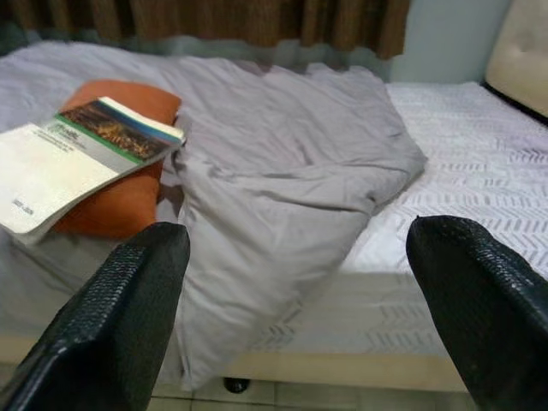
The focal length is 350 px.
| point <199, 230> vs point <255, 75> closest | Point <199, 230>. |
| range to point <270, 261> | 19 in. |
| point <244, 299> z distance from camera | 19 in. |
